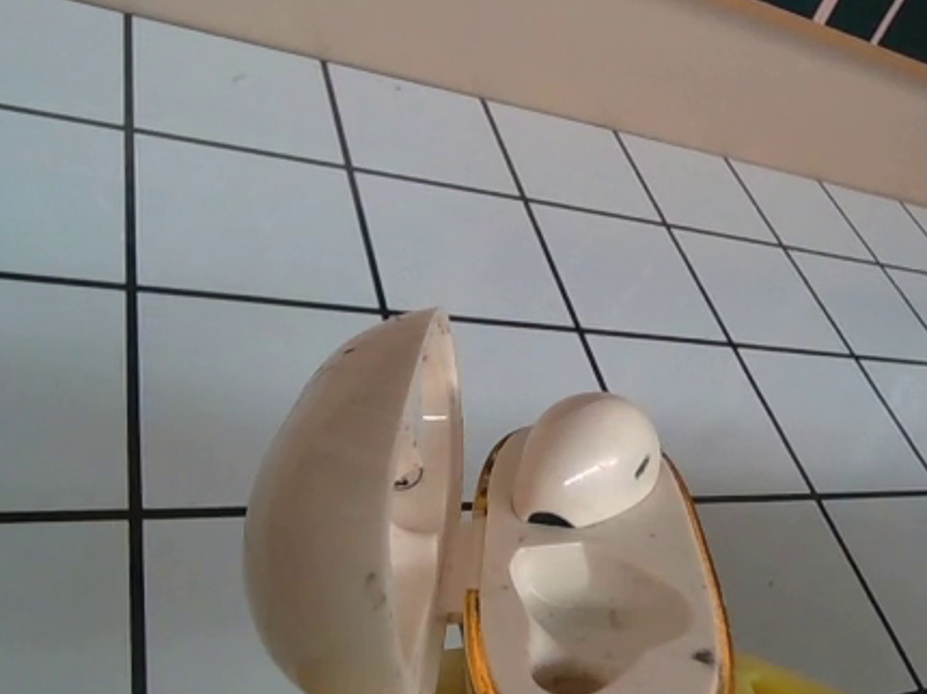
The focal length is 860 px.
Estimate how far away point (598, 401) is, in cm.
9.1
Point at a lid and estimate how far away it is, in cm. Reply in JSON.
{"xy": [354, 514], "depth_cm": 6.2}
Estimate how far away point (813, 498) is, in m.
0.415
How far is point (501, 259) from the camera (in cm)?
43.1
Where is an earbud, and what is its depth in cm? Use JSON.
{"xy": [593, 455], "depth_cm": 8.6}
